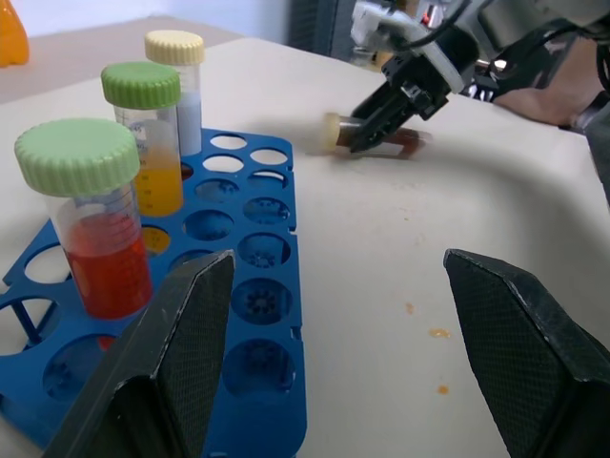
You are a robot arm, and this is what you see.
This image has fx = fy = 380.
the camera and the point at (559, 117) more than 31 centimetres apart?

yes

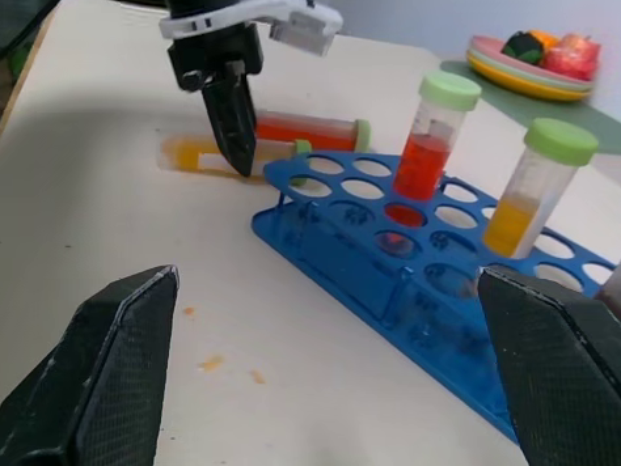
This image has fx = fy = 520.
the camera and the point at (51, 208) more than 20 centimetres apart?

yes

